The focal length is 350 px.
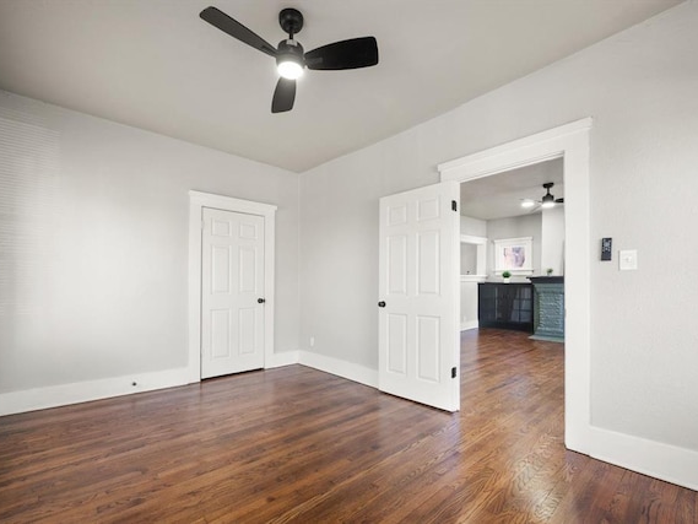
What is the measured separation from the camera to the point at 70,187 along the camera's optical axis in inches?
131

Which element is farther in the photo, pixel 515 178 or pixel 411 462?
pixel 515 178

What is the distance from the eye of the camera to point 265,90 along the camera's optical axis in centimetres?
298

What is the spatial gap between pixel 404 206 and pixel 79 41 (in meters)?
2.89

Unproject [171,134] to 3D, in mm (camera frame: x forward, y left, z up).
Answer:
(3865, 1989, 1424)

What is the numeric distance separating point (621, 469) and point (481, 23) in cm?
295

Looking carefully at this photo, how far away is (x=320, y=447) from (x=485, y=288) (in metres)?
7.12

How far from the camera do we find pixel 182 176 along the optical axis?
405 cm

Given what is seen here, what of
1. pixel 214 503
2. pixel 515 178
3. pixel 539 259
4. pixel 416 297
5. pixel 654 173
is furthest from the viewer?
pixel 539 259

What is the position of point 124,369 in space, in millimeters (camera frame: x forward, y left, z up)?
(3583, 2337, -1121)

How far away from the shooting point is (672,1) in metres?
2.13

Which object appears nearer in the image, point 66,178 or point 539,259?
point 66,178

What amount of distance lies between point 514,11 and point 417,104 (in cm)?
116

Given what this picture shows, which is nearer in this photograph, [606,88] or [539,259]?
[606,88]

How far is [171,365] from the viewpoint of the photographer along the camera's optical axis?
390 cm

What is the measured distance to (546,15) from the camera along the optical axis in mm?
2183

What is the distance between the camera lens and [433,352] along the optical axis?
335cm

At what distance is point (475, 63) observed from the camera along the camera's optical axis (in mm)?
2651

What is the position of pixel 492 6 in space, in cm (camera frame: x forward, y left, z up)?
(211, -84, 151)

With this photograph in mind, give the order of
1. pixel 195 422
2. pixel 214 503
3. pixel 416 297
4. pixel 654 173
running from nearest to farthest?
1. pixel 214 503
2. pixel 654 173
3. pixel 195 422
4. pixel 416 297

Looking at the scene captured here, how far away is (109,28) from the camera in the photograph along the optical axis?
224 centimetres

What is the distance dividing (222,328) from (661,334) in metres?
4.09

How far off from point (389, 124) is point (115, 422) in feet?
12.2
